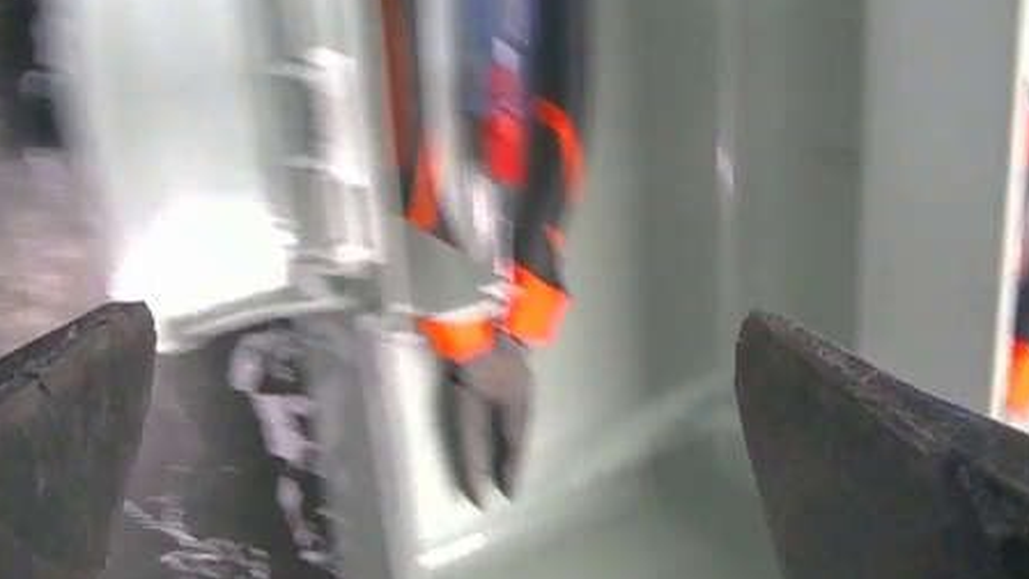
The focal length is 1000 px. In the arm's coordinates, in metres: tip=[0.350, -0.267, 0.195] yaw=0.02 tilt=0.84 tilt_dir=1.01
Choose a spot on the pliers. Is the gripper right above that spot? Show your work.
Pliers: at (550, 198)
Where the gripper would land: (250, 226)
Gap right in the picture ~ 0.130 m
Gap up in the picture ~ -0.018 m (measured in the arm's xy plane; from this camera angle, the point appears above the landing spot)
Picture right, in the arm's axes = (cos(yaw), sin(yaw)) = (cos(0.02), sin(0.02)) = (1.000, 0.020)
Picture up, in the arm's axes = (-sin(yaw), cos(yaw)) = (-0.020, 1.000)
Move = gap right * picture right + gap up * picture up = 0.130 * (1.000, 0.020) + (-0.018) * (-0.020, 1.000) = (0.130, -0.015) m
Target = tip + move = (0.350, -0.267) + (0.130, -0.015) = (0.480, -0.282) m
Distance to move = sqrt(0.130**2 + (-0.015)**2) = 0.131 m
Lined up (within 0.02 m)? 0.131 >= 0.02, so no
